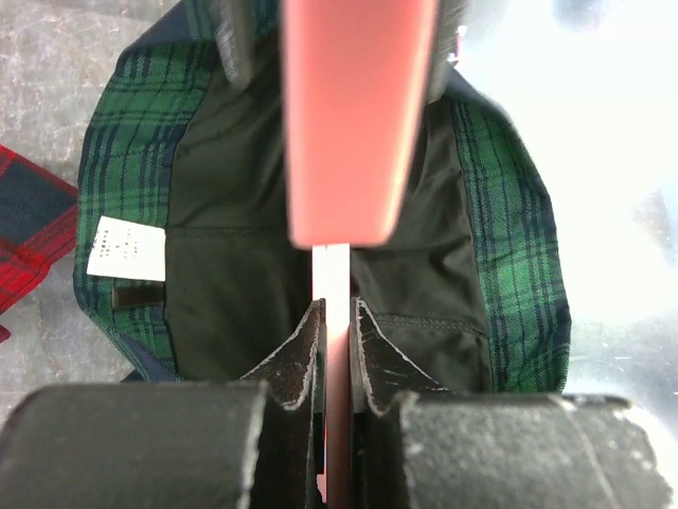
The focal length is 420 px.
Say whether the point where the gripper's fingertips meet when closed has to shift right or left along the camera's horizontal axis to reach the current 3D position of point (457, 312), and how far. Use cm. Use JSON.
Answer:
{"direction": "right", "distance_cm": 6.6}

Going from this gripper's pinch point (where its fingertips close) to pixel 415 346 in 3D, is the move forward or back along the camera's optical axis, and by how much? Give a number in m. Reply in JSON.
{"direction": "forward", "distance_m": 0.085}

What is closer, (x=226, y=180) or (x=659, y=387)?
(x=226, y=180)

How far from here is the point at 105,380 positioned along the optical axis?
380mm

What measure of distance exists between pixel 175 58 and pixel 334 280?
0.180 metres

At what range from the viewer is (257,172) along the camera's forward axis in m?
0.256

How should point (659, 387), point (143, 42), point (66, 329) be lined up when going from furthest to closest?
1. point (659, 387)
2. point (66, 329)
3. point (143, 42)

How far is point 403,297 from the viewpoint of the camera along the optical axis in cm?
24.4

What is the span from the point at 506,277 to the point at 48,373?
1.307 feet

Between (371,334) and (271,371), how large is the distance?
0.101 feet

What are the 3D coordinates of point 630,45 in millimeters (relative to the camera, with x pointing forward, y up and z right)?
(589, 303, 410)

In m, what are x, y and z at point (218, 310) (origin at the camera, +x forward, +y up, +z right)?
(0.238, -0.031, -0.073)

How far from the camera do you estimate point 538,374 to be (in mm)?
211

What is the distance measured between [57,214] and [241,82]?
0.168 metres

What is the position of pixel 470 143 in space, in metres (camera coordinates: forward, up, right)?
(0.248, 0.068, 0.076)

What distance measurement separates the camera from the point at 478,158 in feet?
0.809

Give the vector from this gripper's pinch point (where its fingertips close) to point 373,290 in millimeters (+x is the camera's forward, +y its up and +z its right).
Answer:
(97, -1, 18)

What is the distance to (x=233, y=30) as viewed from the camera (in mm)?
139

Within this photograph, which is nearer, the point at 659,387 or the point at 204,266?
the point at 204,266

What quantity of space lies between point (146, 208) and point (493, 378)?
21.4 cm

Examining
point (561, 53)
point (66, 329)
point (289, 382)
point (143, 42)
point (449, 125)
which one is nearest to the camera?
point (289, 382)

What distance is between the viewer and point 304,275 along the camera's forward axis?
24.8cm

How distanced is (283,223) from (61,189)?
0.134m

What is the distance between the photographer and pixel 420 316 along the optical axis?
0.240m

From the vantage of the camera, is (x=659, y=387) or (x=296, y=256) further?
(x=659, y=387)

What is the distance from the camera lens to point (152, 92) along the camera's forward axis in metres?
0.231

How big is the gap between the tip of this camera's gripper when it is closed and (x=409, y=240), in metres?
0.114
